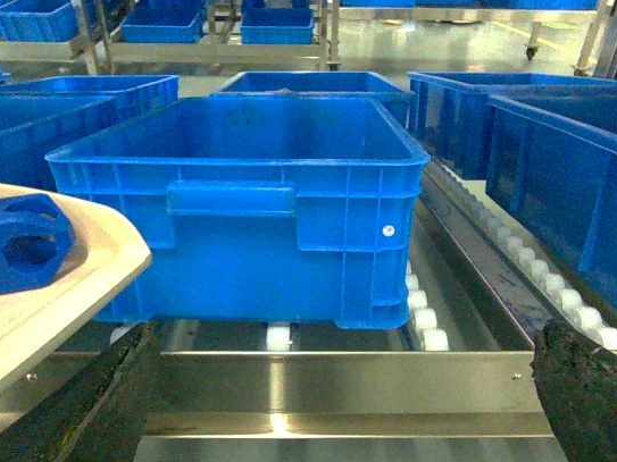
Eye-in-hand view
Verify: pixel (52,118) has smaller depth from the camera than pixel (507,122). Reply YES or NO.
YES
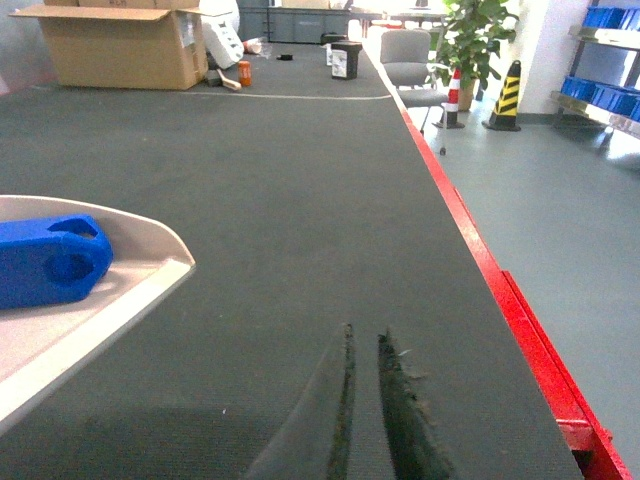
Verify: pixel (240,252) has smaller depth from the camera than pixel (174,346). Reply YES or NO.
NO
